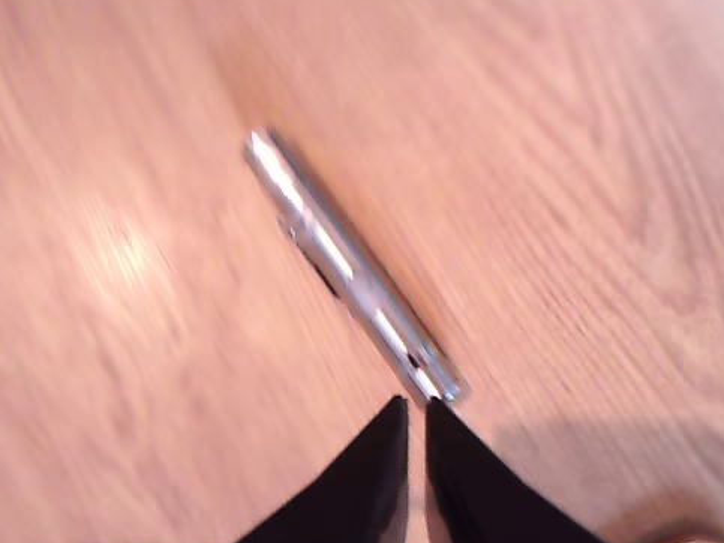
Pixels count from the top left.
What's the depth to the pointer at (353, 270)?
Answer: 22.4 cm.
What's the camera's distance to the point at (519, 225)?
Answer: 24.0 cm.
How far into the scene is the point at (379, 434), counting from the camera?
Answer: 11.1 cm.
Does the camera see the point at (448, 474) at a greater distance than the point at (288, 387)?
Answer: No.
